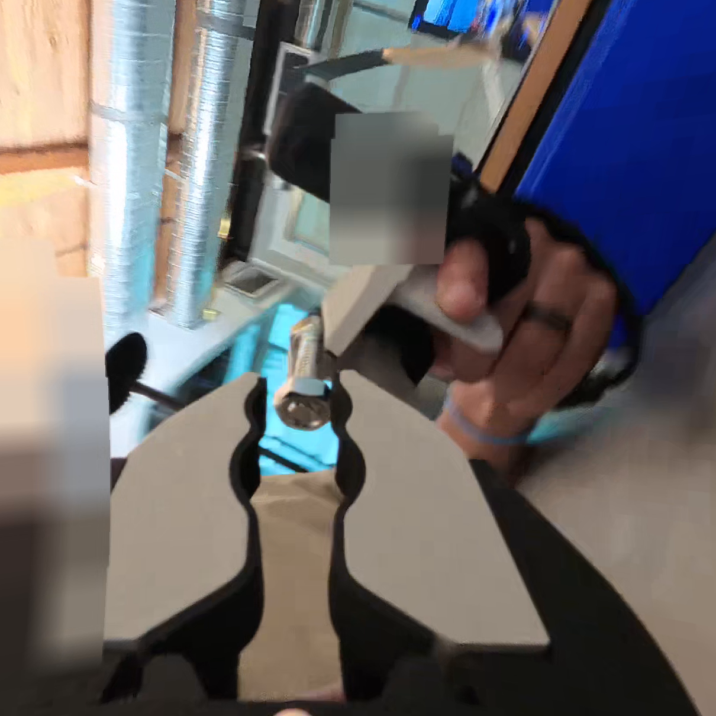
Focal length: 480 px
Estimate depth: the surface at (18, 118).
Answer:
The depth is 105.0 inches.
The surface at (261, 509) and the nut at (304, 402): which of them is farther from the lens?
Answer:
The surface at (261, 509) is the more distant one.
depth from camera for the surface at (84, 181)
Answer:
About 113.0 inches.
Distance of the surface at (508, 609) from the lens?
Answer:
2.6 inches.
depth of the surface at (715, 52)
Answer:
Somewhere near 10.9 inches.
